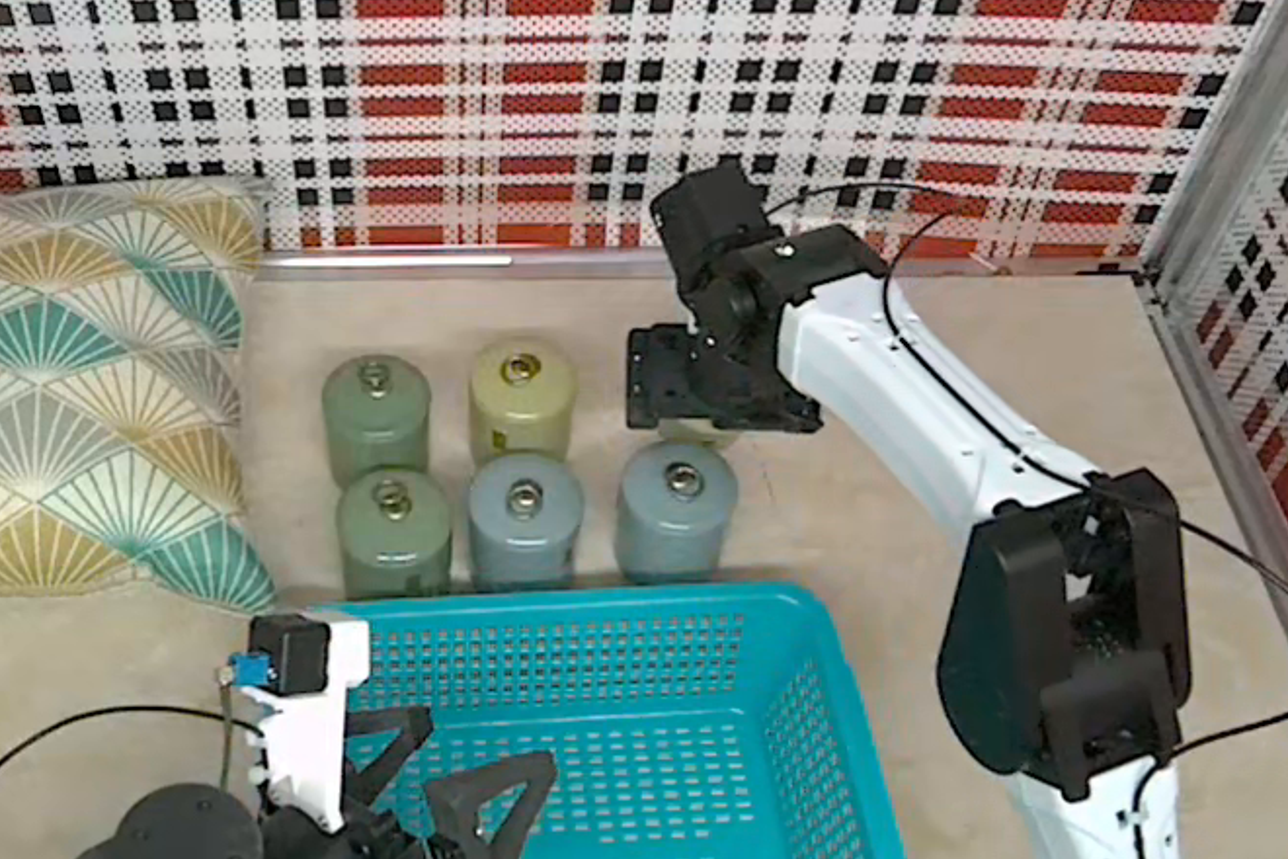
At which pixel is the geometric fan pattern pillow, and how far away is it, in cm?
(6, 395), 93.6 cm
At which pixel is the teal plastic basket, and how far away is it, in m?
(707, 838), 0.912 m
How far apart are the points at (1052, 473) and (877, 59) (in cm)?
60.3
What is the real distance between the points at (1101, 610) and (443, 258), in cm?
74.6
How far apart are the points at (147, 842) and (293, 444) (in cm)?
59.7
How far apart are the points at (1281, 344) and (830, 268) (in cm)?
58.9
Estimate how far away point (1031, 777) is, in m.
0.64
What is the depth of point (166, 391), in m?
0.98
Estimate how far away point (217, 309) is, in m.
1.08
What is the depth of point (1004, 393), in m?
0.68
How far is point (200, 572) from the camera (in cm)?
92.4
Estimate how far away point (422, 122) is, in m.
1.19
